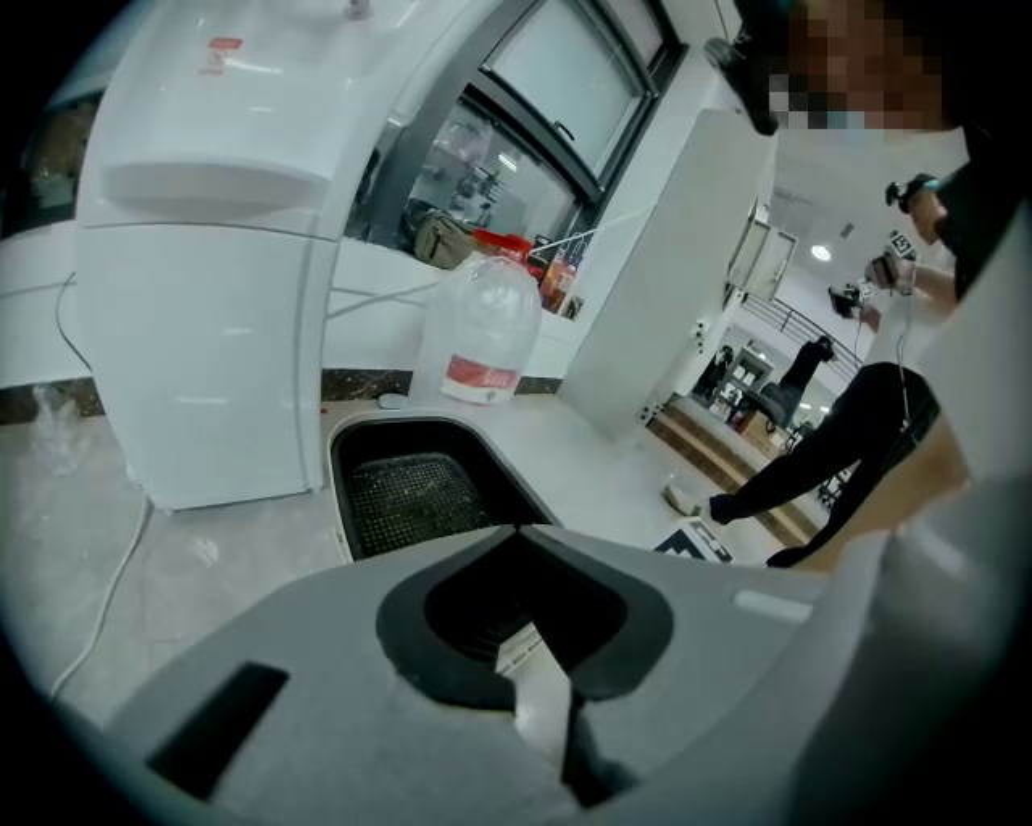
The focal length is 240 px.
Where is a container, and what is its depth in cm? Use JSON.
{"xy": [481, 325], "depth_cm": 46.0}
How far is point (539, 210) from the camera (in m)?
1.09
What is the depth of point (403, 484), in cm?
29.3
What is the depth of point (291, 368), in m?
0.22
